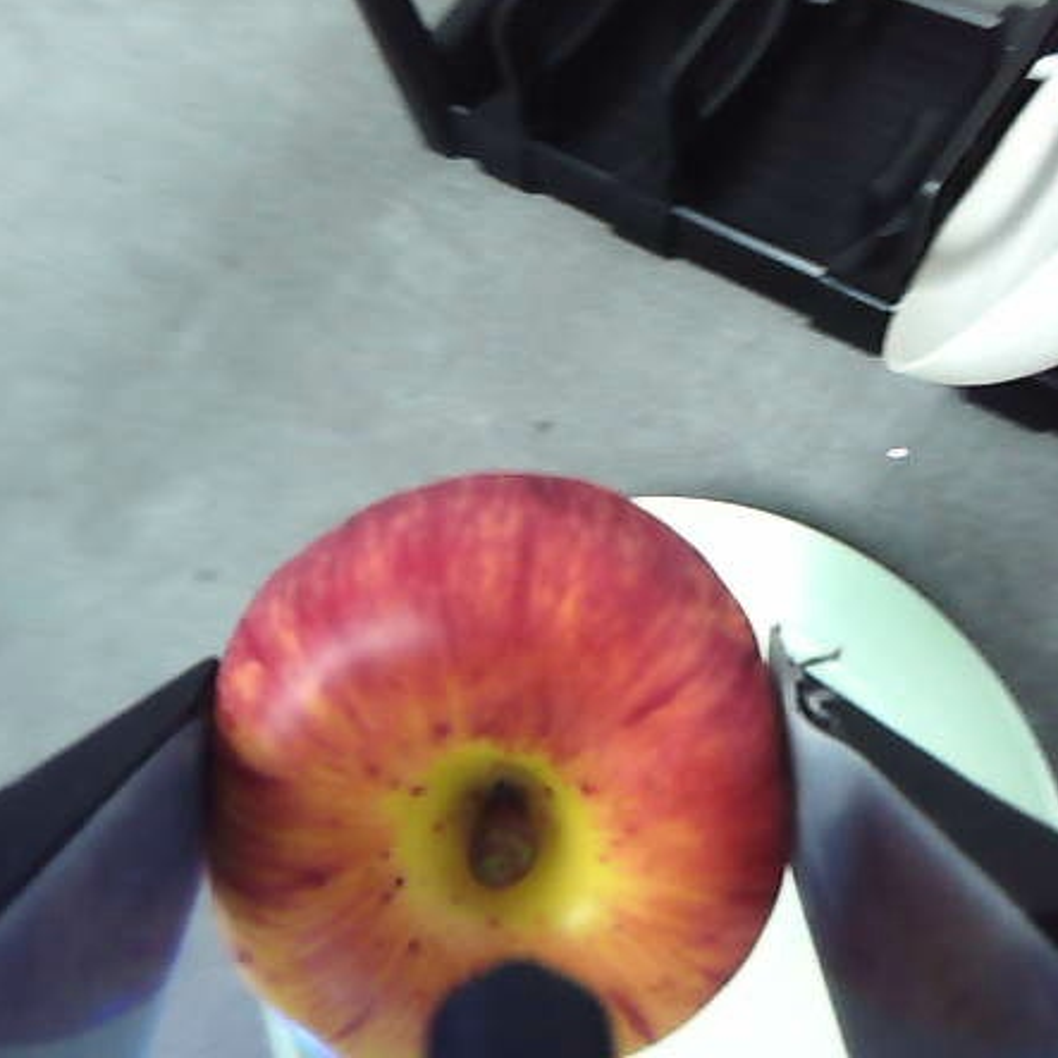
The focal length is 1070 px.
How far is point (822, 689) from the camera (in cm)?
12.3
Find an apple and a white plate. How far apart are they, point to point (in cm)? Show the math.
Apple: pixel (497, 722), depth ≈ 11.0 cm
White plate: pixel (911, 669), depth ≈ 29.0 cm
Gap across the image ≈ 11.3 cm
Depth gap = 29.0 − 11.0 = 18.0 cm
Distance = √(gap across the image² + depth gap²) = √(11.3² + 18.0²) = 21.3 cm
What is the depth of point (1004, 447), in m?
0.312
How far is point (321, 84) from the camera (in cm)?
43.1
